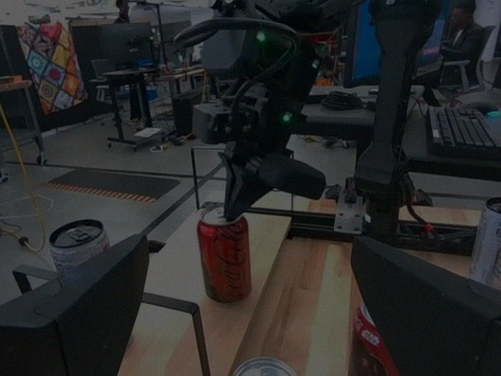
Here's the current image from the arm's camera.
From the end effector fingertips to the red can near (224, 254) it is 12.4 in.
